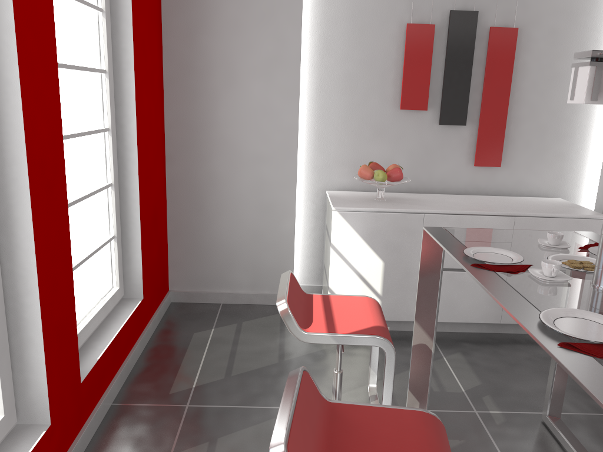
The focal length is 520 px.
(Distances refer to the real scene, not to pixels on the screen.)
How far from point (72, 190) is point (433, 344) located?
73.6 inches

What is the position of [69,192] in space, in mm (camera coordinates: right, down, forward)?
(-1077, -155, 2427)

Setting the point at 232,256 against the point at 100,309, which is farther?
the point at 232,256

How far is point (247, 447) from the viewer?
2.39 meters

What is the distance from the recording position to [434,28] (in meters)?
3.72

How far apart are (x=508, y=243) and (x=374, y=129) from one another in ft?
6.42

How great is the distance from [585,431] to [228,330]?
2.16 m

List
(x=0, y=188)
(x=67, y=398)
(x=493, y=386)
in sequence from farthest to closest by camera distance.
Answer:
(x=493, y=386)
(x=67, y=398)
(x=0, y=188)

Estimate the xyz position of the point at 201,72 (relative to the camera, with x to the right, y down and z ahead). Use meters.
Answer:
(-0.70, -1.07, 3.62)

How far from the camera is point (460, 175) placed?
159 inches

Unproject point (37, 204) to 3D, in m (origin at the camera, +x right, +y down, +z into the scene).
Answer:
(-0.94, -0.08, 1.86)

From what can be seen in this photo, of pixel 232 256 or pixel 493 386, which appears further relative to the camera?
pixel 232 256

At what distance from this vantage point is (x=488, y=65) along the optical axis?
149 inches

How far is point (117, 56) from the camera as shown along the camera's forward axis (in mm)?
2931

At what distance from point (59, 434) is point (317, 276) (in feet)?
7.94

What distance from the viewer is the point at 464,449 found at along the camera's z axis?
7.97ft

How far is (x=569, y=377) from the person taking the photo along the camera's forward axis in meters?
3.11

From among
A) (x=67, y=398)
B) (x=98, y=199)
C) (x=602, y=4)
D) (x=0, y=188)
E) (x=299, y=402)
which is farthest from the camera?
(x=602, y=4)

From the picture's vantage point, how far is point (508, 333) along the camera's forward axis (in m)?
3.67

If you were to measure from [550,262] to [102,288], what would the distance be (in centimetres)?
226

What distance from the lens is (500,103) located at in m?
3.86

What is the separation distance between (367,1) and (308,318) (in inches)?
104
